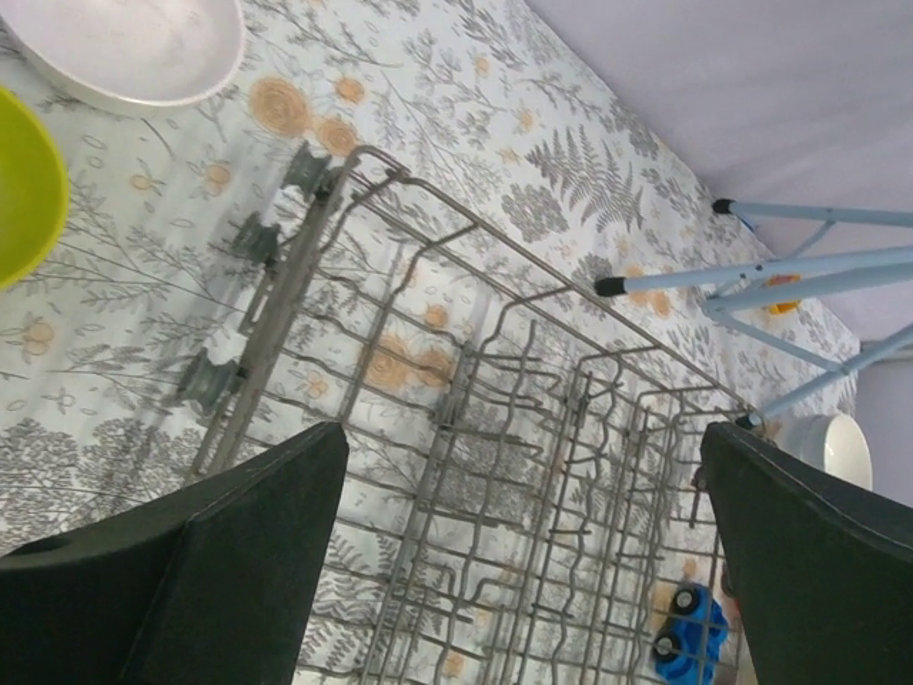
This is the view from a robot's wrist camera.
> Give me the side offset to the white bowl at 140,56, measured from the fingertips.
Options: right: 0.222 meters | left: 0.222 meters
left: 0.222 meters
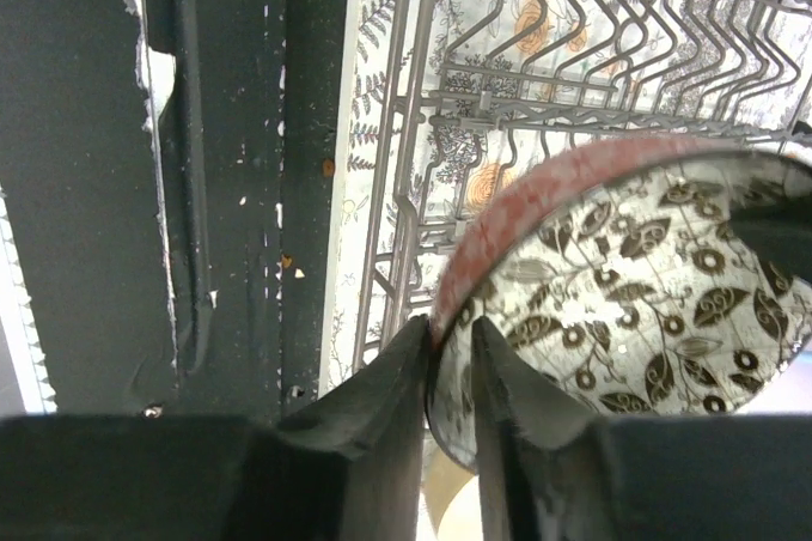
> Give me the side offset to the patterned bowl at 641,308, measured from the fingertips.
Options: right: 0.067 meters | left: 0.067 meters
right: 0.067 meters
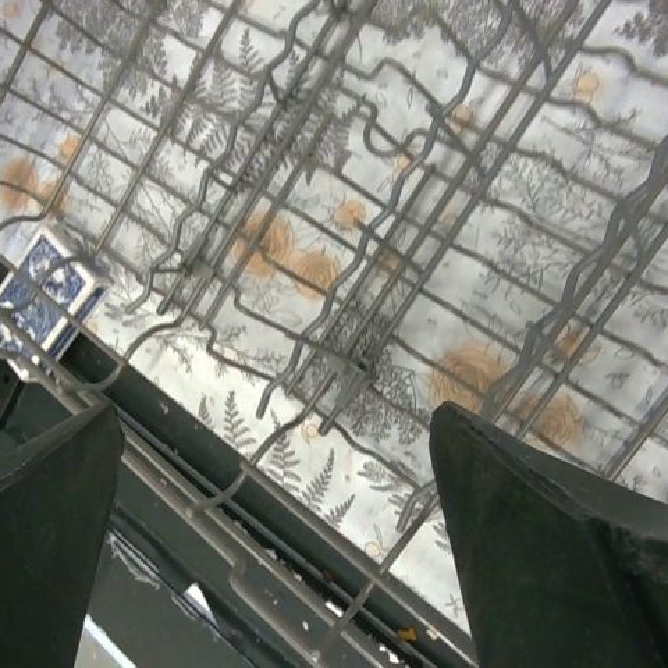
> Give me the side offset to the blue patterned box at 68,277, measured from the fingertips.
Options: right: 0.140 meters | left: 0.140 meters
left: 0.140 meters
